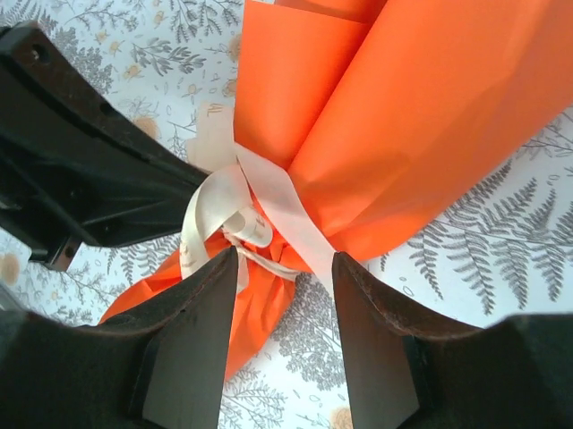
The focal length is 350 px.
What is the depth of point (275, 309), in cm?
25.2
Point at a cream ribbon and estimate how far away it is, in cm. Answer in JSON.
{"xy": [221, 203], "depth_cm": 17.4}
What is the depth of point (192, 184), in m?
0.176
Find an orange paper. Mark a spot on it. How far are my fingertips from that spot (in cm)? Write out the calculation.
Where the fingertips would meet: at (284, 258), depth: about 14.9 cm
Orange paper: at (387, 115), depth: about 18.3 cm
Ahead = object depth - fingertip depth = 18.3 - 14.9 = 3.4 cm
Right of the fingertips: about 5.3 cm
Down from the fingertips: about -7.0 cm
Straight-line distance = sqrt(ahead^2 + right^2 + down^2) = sqrt(3.4^2 + 5.3^2 + (-7.0)^2) = 9.4 cm
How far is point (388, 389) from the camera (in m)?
0.068
